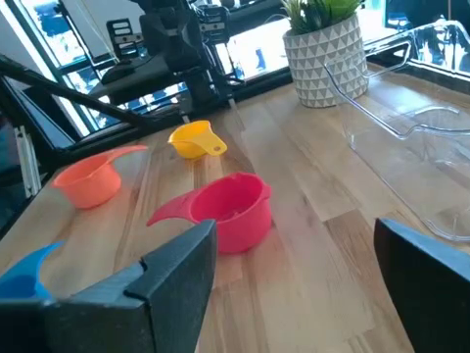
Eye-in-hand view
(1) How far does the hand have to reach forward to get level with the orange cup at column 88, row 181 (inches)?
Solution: That'd be 13.1 inches.
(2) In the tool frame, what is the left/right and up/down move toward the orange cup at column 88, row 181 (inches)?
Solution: Aligning the claw with the orange cup at column 88, row 181 in the end effector's frame takes 10.9 inches to the left and 4.5 inches down.
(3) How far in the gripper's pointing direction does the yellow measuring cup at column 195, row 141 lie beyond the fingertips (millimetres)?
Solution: Looks like 374 millimetres.
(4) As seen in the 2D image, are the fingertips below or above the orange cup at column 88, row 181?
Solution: The fingertips appear below the orange cup at column 88, row 181 in the 2D image.
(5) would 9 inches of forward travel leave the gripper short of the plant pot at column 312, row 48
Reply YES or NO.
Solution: YES
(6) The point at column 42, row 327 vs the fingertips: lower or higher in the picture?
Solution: The point at column 42, row 327 is lower in the picture.
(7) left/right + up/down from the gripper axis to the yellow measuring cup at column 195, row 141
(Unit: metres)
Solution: You'd move 0.124 metres to the left and 0.064 metres down.
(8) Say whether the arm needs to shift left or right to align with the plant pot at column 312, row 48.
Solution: My answer: right.
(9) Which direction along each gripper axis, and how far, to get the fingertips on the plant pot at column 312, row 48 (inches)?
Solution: The hand-frame displacement from the fingertips to the plant pot at column 312, row 48 is 2.2 inches to the right, 2.7 inches up and 17.2 inches forward.
